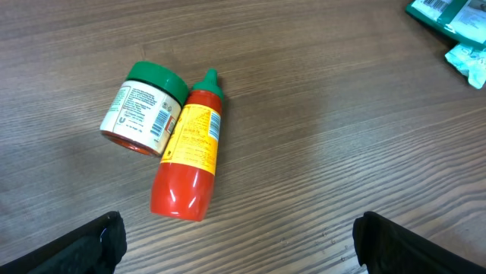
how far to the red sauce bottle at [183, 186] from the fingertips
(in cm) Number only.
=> 15.2
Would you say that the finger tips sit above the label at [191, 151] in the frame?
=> no
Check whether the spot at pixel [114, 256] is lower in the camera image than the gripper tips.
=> yes
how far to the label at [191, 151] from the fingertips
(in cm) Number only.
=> 16.1
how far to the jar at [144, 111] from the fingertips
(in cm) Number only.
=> 17.9
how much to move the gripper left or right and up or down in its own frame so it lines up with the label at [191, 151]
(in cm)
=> left: 5.1 / down: 4.8
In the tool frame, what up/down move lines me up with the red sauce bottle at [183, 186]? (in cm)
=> down: 7.4
